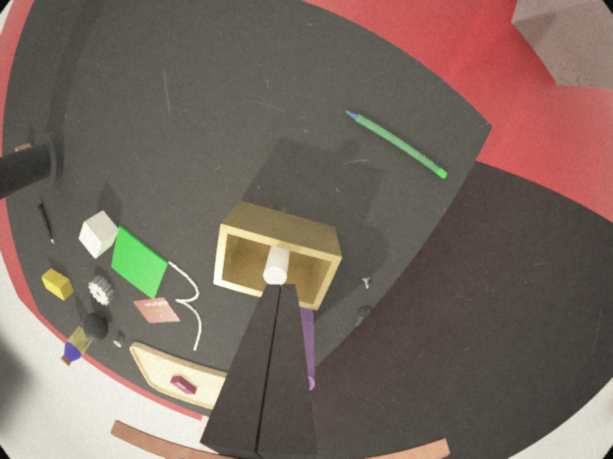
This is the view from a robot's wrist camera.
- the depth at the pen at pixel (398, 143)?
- Depth: 21.2 cm.
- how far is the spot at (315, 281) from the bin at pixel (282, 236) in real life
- About 7.3 cm.
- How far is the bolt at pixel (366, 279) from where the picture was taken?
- 28.0 cm, roughly.
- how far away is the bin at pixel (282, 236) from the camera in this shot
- Roughly 20.3 cm from the viewpoint.
